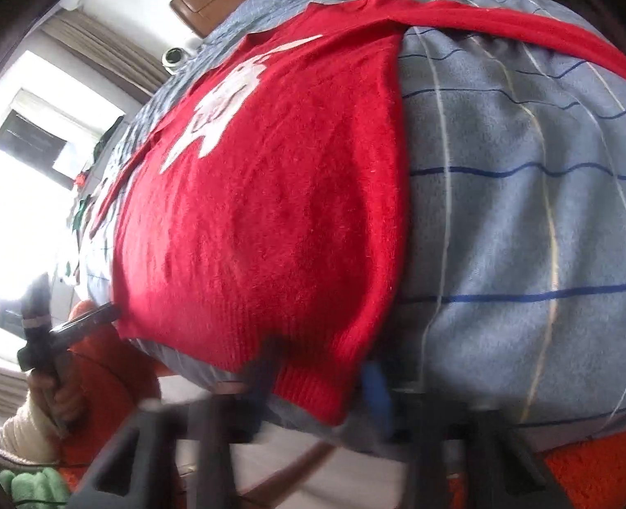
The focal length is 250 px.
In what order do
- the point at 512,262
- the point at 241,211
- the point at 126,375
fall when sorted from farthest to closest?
the point at 126,375 > the point at 241,211 > the point at 512,262

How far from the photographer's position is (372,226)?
9.6 cm

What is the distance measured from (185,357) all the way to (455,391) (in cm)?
19.3

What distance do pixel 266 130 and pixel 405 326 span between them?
0.135m

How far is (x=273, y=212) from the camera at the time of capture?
0.395 feet

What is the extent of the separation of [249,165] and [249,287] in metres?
0.071

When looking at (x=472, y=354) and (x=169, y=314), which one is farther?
(x=169, y=314)

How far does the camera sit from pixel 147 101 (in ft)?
5.522

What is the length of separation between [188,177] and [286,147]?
9.6 centimetres

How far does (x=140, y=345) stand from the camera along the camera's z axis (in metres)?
0.240

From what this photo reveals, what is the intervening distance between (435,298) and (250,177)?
112mm

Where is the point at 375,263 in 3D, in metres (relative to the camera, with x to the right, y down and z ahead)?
(0.024, 0.003, 0.094)

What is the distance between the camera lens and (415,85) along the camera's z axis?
10.6 cm

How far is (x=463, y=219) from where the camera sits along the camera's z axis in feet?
0.259

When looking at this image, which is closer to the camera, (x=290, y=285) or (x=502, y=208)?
(x=502, y=208)

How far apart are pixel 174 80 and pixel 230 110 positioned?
0.943m

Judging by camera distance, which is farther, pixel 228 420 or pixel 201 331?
pixel 201 331

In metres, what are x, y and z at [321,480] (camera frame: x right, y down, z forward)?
(0.019, 0.659, 0.517)

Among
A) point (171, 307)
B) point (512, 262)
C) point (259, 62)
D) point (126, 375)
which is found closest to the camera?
point (512, 262)

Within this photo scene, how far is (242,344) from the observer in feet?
0.402

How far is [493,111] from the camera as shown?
0.080m

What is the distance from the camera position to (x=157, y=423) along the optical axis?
0.203ft

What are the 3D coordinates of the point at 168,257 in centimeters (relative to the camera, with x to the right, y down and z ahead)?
(-10.8, 0.0, 16.7)
